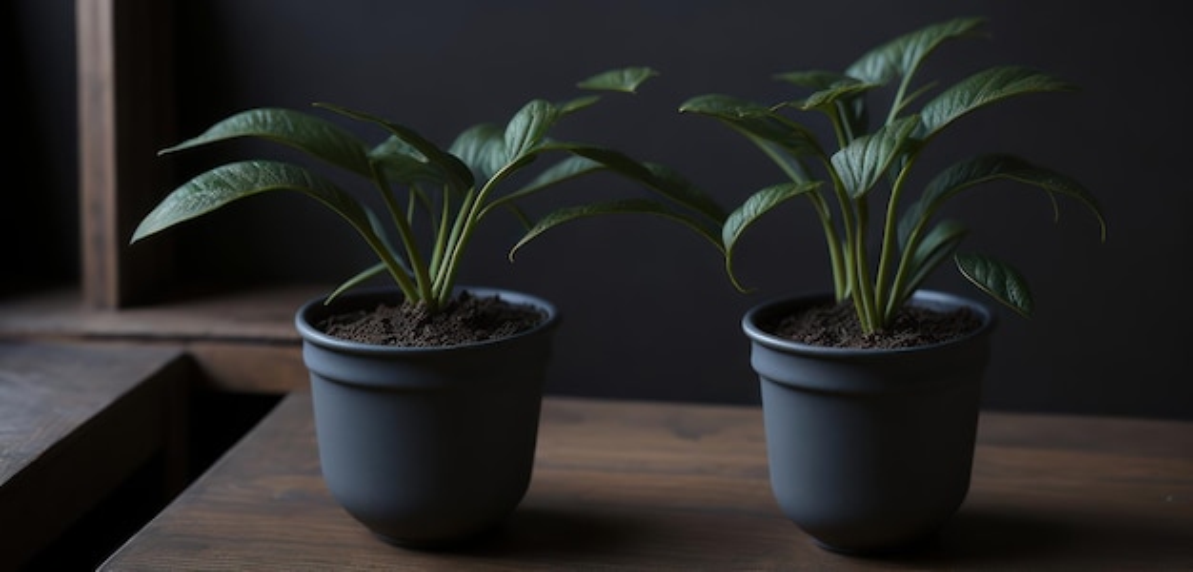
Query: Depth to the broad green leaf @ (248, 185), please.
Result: Maybe 106.9cm.
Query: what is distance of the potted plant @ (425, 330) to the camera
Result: About 112.1cm.
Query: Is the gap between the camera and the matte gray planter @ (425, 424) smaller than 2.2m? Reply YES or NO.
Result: YES
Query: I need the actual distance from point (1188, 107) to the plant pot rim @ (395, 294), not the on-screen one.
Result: I'd say 58.4cm.
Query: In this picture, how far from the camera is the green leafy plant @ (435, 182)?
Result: I'd estimate 115.3cm.
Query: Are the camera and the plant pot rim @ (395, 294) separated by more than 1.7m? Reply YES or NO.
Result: NO
